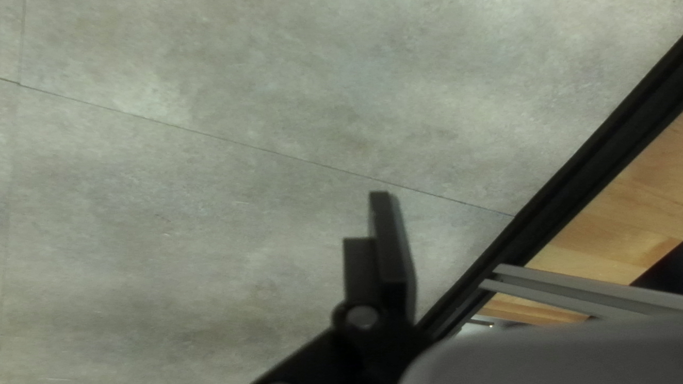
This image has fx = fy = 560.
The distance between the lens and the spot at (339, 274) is 39.7 cm.
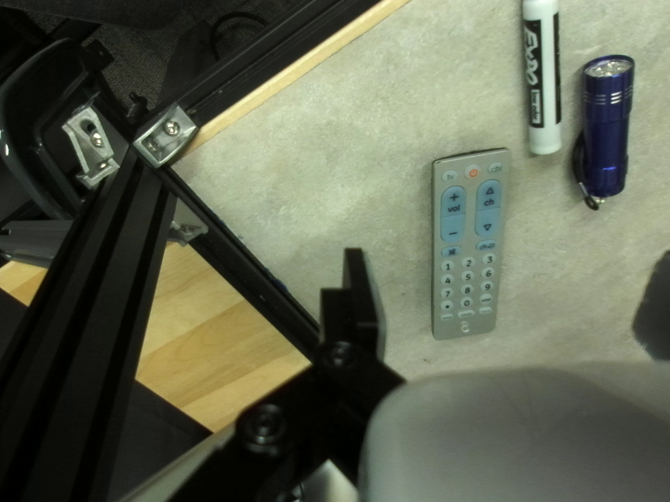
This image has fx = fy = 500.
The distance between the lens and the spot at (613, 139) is 31.1 cm.
